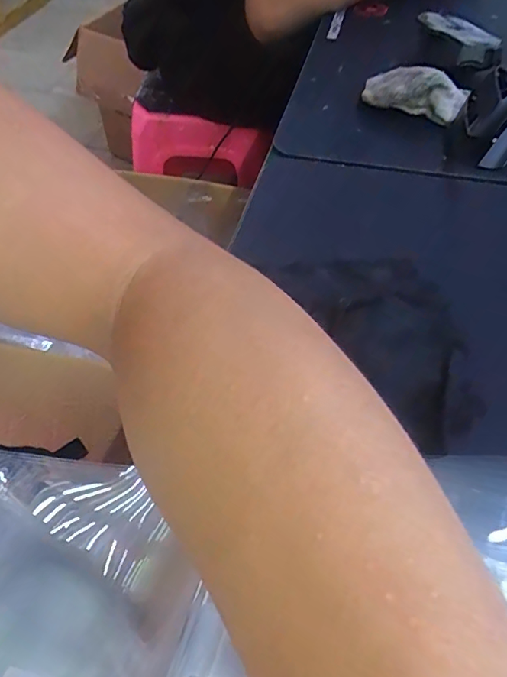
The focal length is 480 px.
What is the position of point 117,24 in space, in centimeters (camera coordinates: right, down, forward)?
(-38.1, -87.6, 133.6)

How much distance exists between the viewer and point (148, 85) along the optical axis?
1.054 metres

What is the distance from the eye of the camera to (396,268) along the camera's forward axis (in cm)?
36.8

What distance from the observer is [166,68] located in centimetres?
97.2

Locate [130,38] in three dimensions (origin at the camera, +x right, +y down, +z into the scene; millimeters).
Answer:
(-270, -656, 1046)

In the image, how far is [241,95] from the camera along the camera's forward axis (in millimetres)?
893

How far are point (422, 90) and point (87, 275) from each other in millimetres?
465

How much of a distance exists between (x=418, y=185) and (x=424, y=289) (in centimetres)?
15.4

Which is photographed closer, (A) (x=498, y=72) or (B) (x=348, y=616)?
(B) (x=348, y=616)

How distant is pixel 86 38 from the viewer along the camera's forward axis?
1.548 meters

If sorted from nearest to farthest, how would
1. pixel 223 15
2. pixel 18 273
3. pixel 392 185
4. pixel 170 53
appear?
1. pixel 18 273
2. pixel 392 185
3. pixel 223 15
4. pixel 170 53

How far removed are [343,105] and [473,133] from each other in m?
0.146

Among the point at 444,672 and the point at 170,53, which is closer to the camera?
the point at 444,672

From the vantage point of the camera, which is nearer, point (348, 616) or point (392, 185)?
point (348, 616)

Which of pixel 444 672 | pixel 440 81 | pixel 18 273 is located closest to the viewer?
pixel 444 672

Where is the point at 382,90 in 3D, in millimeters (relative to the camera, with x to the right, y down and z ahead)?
(137, -265, 511)

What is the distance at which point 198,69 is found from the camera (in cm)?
92.2

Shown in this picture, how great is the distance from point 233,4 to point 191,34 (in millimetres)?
126

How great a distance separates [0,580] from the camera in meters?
0.322

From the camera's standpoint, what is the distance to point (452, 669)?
0.074m

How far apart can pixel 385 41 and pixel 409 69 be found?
0.215 meters

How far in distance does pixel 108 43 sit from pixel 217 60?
86.3 cm

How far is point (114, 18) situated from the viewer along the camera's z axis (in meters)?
1.347
